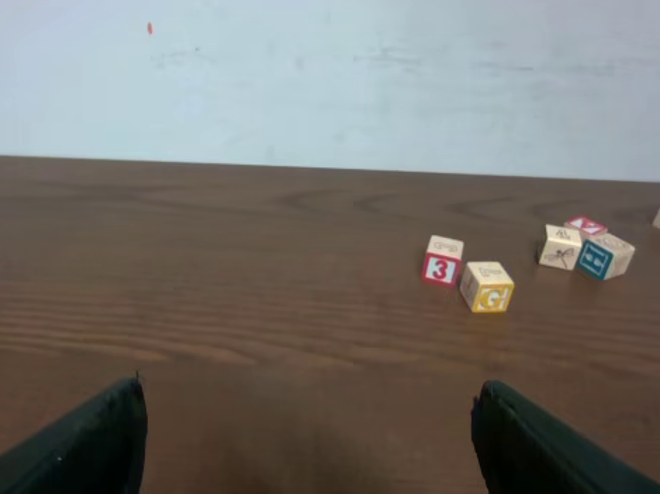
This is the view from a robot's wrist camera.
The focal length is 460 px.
(1) Check whether the yellowish cube located at x=487, y=285 measures more than 0.07 meters from side to side.
Solution: no
(2) I want to know how far the yellowish cube located at x=487, y=285 is from the camera. [m] Just the number.
Solution: 0.36
